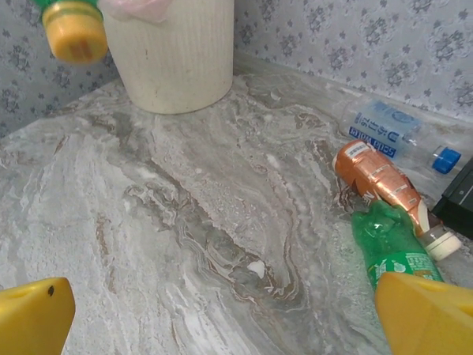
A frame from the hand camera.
How far should the end effector advance along its axis to be level with the white cap at pixel [447, 243]?
a. 190 mm
b. 320 mm
c. 539 mm
Answer:
a.
Tell the distance of the fingers tips to the green plastic bottle at pixel [384, 234].
a. 272 mm
b. 872 mm
c. 1560 mm
d. 487 mm
Answer:
a.
Approach-axis distance from fingertips to the orange-brown bottle at pixel [368, 172], please.
a. 180 mm
b. 572 mm
c. 264 mm
d. 389 mm
Answer:
c.
If I wanted my jaws lined up with the white cap at pixel [447, 243], how far would I slide sideways?
a. left 239 mm
b. right 239 mm
Answer:
b.
From the wrist camera, does the orange-brown bottle at pixel [368, 172] show up left or right of the gripper?
a. right
b. left
Answer:
a.
